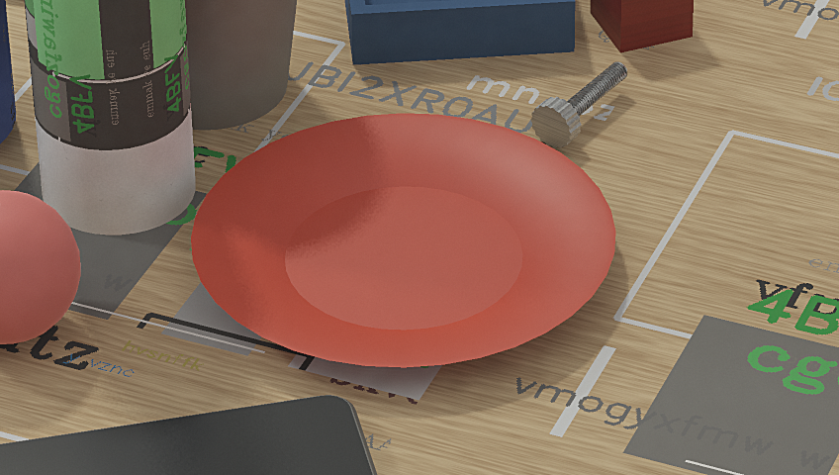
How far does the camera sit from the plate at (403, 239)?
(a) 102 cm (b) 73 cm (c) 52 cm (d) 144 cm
(d)
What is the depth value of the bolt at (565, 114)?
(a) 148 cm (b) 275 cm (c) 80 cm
(a)
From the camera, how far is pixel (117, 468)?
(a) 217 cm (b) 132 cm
(b)
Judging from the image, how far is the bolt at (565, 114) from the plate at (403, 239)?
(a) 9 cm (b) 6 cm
(a)
